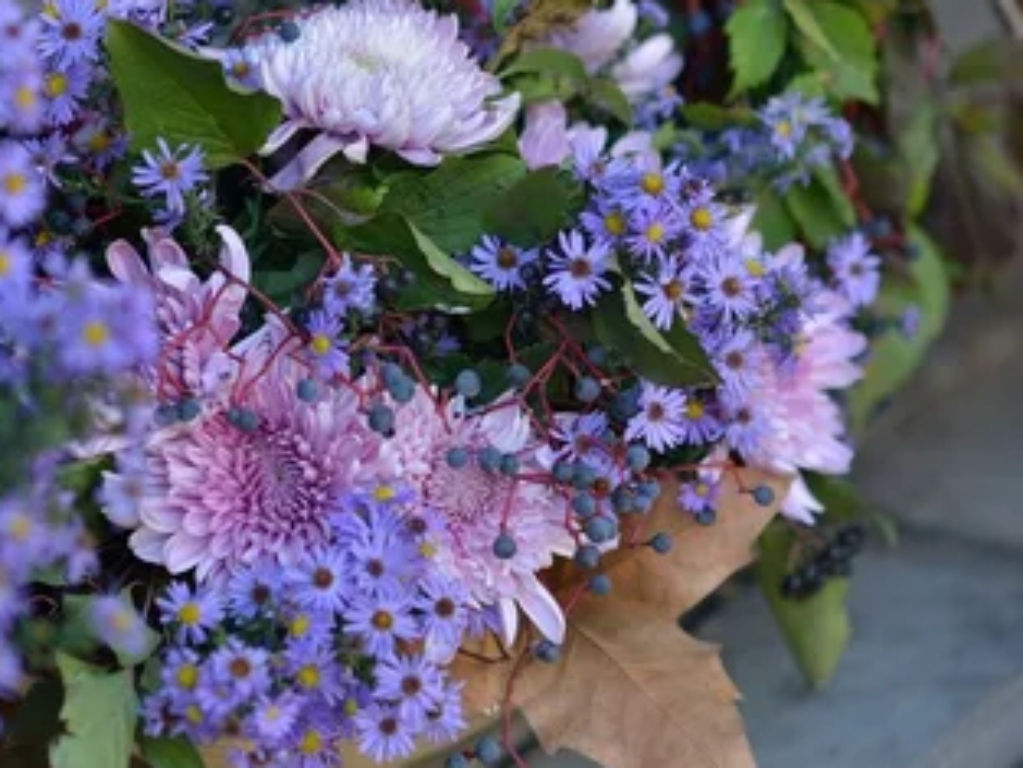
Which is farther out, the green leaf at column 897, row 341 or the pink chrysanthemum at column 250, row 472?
the green leaf
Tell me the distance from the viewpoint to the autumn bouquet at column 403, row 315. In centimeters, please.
142.8 centimeters
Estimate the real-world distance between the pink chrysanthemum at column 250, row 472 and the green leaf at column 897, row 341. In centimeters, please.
44.4 centimeters
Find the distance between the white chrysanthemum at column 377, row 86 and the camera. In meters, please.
1.389 meters
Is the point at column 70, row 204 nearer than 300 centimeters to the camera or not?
yes
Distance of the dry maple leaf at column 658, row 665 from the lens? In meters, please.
1.425 meters
